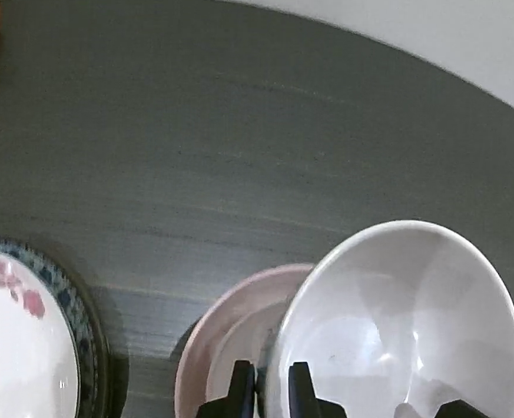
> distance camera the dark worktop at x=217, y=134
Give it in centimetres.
31.9
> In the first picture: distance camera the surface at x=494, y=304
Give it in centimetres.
11.3
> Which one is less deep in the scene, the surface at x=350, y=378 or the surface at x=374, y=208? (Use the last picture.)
surface at x=350, y=378
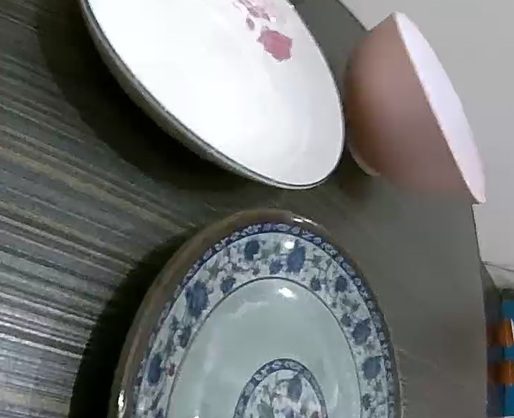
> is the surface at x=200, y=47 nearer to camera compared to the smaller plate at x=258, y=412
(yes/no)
No
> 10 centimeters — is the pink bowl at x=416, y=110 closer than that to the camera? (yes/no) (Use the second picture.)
No
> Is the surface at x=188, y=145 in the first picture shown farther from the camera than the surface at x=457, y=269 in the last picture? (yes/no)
No
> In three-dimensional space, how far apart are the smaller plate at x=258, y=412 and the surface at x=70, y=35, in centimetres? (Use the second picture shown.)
18.6
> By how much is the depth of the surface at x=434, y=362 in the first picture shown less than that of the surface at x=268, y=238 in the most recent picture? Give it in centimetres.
7.3
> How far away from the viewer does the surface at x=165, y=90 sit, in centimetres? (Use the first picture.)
32.9
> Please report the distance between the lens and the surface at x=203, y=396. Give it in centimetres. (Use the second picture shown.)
16.1
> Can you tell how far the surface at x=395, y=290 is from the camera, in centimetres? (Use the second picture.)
32.6
